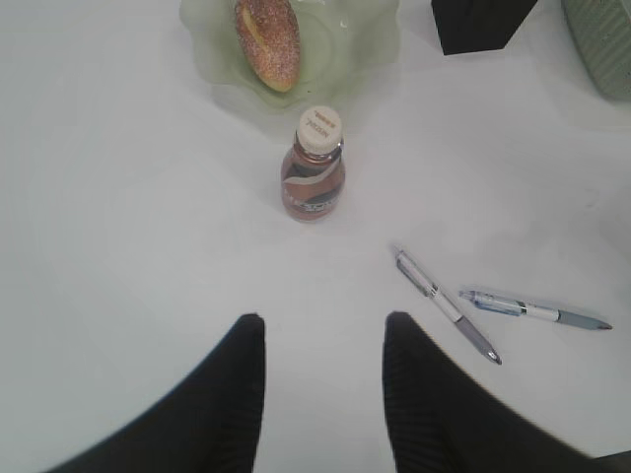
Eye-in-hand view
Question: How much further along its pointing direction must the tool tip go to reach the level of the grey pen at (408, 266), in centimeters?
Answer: 32.5 centimeters.

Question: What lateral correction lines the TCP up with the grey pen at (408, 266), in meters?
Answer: Right 0.086 meters.

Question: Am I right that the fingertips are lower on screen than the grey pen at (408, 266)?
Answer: Yes.

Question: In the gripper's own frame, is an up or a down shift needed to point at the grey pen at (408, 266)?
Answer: Down.

